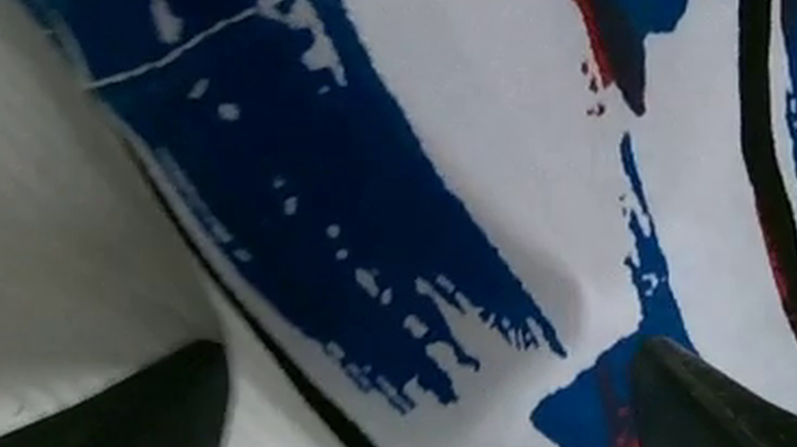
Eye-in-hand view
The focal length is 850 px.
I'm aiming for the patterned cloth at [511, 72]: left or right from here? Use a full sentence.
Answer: In this image, the patterned cloth sits on the gripper's right.
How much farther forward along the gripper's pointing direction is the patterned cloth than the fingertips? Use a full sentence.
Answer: The remaining forward travel before the fingers are even with the patterned cloth is 2.5 cm.
